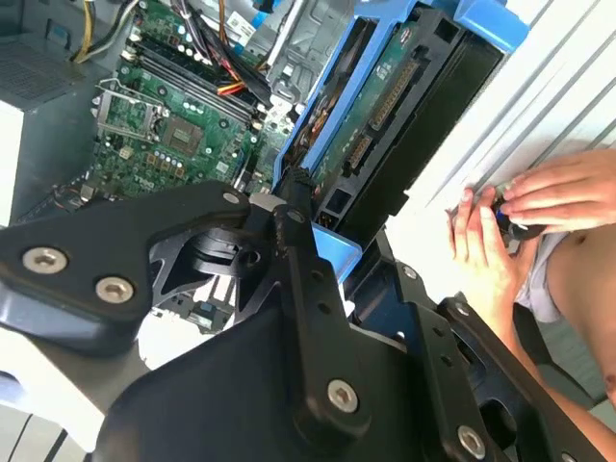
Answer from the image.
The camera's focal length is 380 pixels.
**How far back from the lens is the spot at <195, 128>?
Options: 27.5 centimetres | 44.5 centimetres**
44.5 centimetres

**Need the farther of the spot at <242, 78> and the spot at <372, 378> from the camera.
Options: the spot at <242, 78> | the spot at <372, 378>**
the spot at <242, 78>

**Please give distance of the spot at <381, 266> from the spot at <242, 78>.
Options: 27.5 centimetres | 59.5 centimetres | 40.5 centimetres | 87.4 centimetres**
27.5 centimetres

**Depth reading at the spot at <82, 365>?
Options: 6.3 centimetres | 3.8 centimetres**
6.3 centimetres

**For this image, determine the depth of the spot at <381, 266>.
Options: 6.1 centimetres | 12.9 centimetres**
12.9 centimetres

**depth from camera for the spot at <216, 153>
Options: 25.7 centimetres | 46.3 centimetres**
46.3 centimetres

